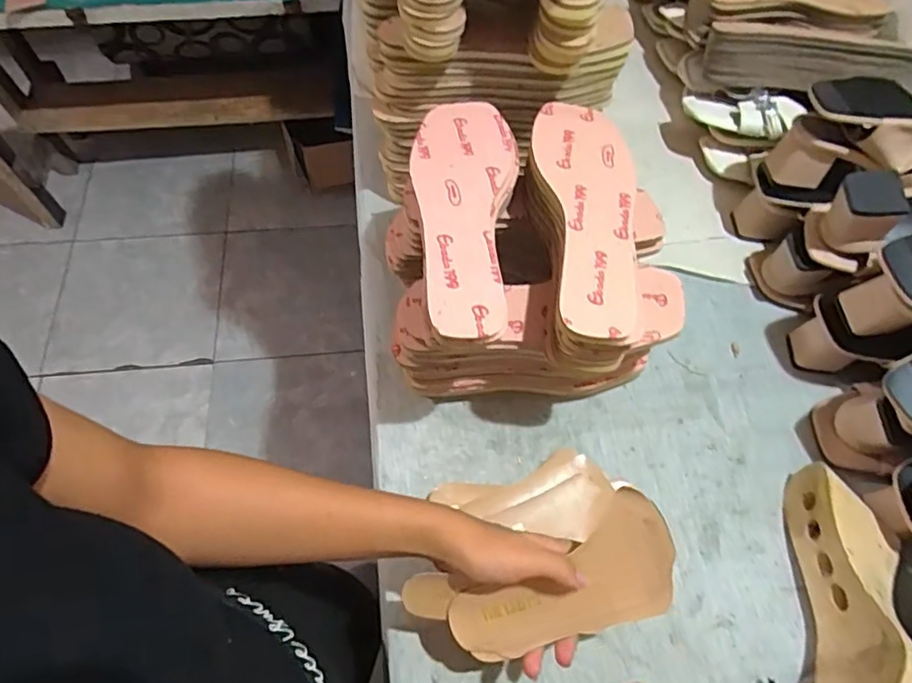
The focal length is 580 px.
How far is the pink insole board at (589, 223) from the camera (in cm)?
47.3
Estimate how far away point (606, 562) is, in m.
0.410
